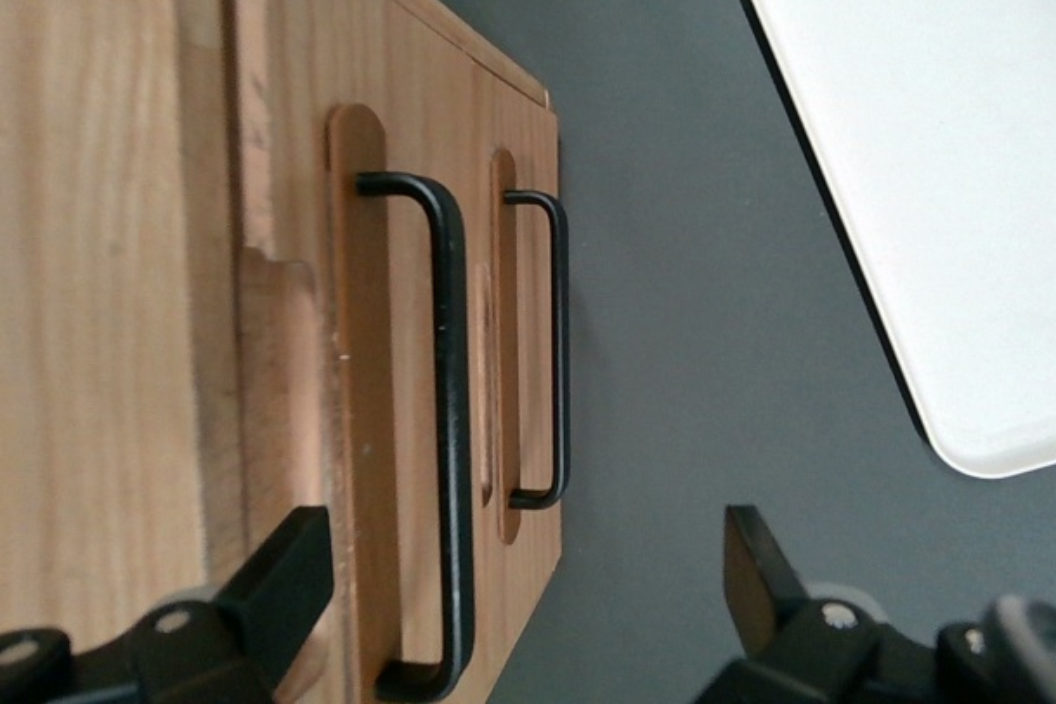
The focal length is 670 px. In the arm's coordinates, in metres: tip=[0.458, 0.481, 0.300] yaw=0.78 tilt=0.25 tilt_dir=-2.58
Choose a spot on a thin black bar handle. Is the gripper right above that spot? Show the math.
Thin black bar handle: pixel (441, 205)
Going straight down, the gripper lands at: (665, 330)
Gap right in the image: about -0.038 m
Gap up in the image: about 0.075 m
Image right, in the arm's axes = (cos(yaw), sin(yaw)) = (cos(0.78), sin(0.78)) = (0.711, 0.703)
Image up, in the arm's axes = (-sin(yaw), cos(yaw)) = (-0.703, 0.711)
Move = gap right * image right + gap up * image up = -0.038 * (0.711, 0.703) + 0.075 * (-0.703, 0.711) = (-0.080, 0.027) m
New position = tip + move = (0.458, 0.481) + (-0.080, 0.027) = (0.378, 0.508) m
Length of the move = sqrt((-0.080)^2 + 0.027^2) = 0.084 m
Lined up (within 0.02 m)? 0.084 >= 0.02, so no
